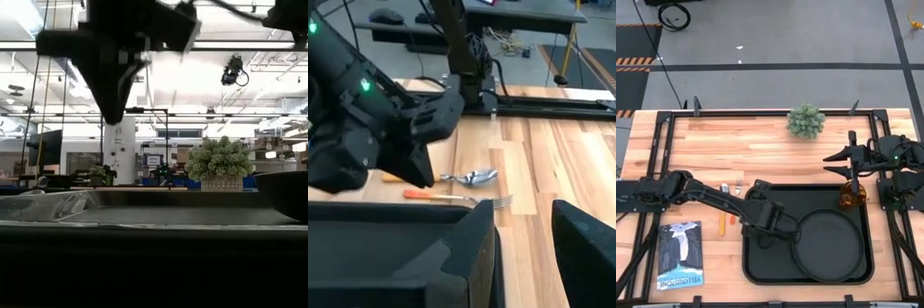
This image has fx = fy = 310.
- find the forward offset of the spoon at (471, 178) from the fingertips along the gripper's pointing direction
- 15.1 inches
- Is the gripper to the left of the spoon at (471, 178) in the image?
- no
